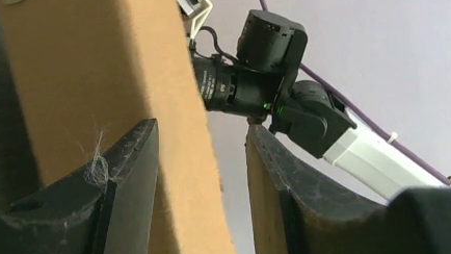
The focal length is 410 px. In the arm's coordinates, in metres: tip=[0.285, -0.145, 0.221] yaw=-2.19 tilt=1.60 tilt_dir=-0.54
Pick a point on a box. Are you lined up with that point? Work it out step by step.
Box: pixel (96, 45)
Spot straight below the gripper: left of the image
Error right in the image ~ -0.005 m, after correcting for the viewing angle (in raw pixels, the point is right of the landing spot)
Error up in the image ~ 0.054 m
Image right, in the arm's axes = (cos(yaw), sin(yaw)) = (cos(-2.19), sin(-2.19)) = (-0.580, -0.814)
Image up, in the arm's axes = (-sin(yaw), cos(yaw)) = (0.814, -0.580)
Move = error right * image right + error up * image up = -0.005 * (-0.580, -0.814) + 0.054 * (0.814, -0.580) = (0.047, -0.027) m
New position = tip + move = (0.285, -0.145) + (0.047, -0.027) = (0.332, -0.172) m
Length of the move = sqrt(0.047**2 + (-0.027)**2) = 0.054 m
Lined up (within 0.02 m)? 0.054 >= 0.02, so no
